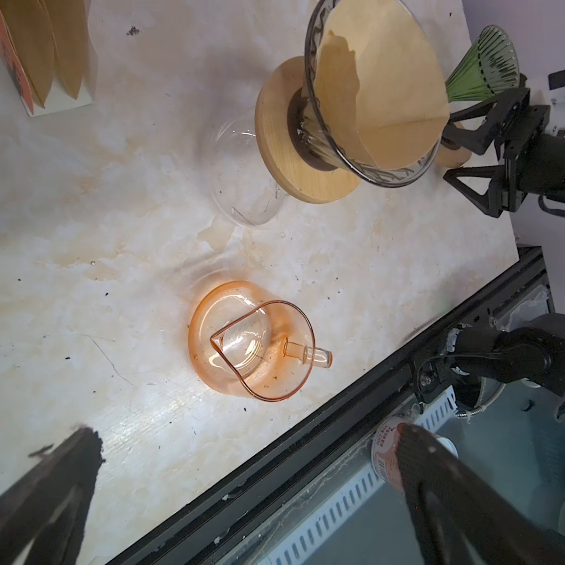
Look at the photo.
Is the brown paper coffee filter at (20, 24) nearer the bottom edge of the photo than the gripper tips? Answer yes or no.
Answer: no
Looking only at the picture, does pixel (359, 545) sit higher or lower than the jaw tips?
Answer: lower
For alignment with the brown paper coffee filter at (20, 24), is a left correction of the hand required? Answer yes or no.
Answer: yes
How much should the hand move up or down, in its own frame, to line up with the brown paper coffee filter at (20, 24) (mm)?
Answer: up: 129 millimetres
